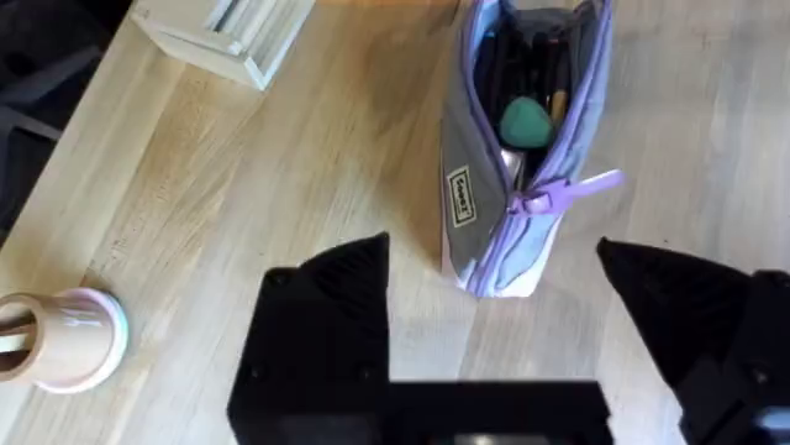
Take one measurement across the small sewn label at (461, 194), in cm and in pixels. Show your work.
Physical span ≈ 4.0 cm
Edges: (458, 168), (465, 224)
Apparent span = √((465 − 458)² + (224 − 168)²) = 56 px
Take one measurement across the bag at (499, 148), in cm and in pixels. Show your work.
Physical span ≈ 10.1 cm
Edges: (441, 148), (588, 148)
Apparent span = 588 − 441 = 147 px
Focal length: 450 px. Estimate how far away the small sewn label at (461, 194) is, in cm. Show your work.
Distance = focal length × physical span ÷ apparent span = 450 × 4.0 ÷ 56 = 32.1 cm
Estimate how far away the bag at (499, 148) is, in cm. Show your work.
Distance = focal length × physical span ÷ apparent span = 450 × 10.1 ÷ 147 = 30.9 cm
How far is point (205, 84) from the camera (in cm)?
42.5
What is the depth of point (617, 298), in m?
0.335
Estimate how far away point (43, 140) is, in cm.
118.7
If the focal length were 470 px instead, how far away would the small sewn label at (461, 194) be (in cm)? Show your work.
Distance = focal length × physical span ÷ apparent span = 470 × 4.0 ÷ 56 = 33.6 cm
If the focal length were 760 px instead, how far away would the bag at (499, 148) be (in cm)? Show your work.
Distance = focal length × physical span ÷ apparent span = 760 × 10.1 ÷ 147 = 52.2 cm
